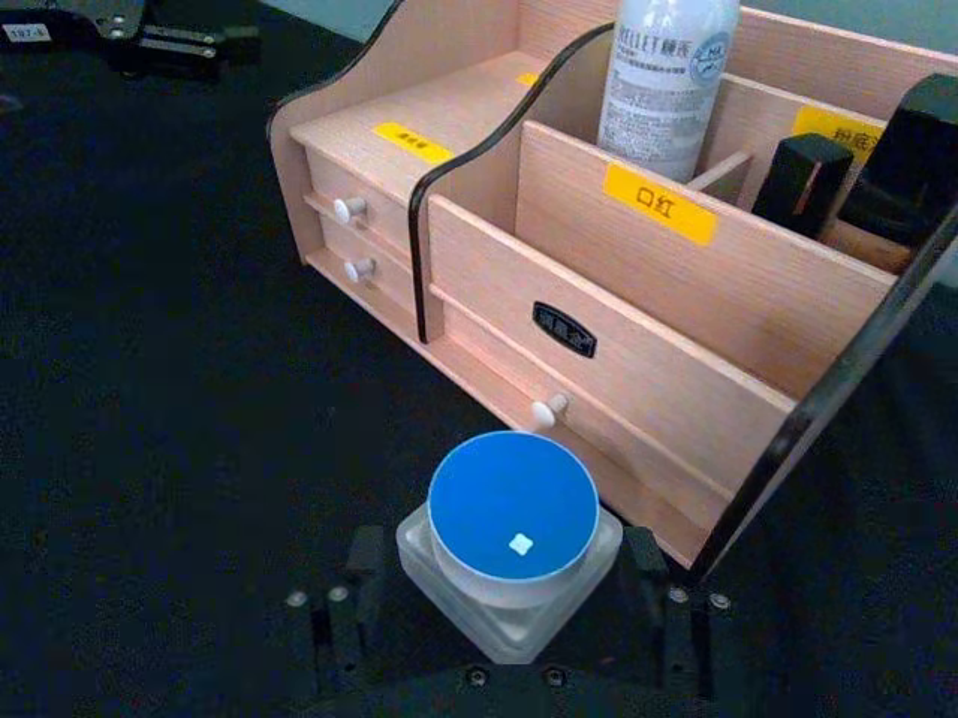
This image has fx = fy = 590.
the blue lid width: 2.1 inches
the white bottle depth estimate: 8.3 inches
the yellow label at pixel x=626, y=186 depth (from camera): 9.3 inches
